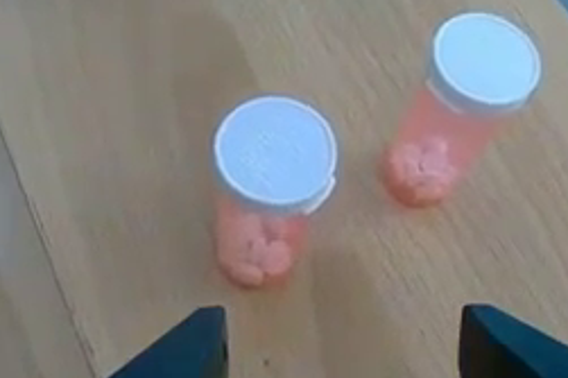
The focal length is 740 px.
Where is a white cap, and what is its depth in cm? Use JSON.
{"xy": [274, 148], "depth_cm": 15.6}
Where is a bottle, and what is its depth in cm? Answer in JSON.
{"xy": [485, 71], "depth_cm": 17.1}
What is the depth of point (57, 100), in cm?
22.4
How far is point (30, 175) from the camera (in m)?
0.213
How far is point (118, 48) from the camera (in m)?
0.235
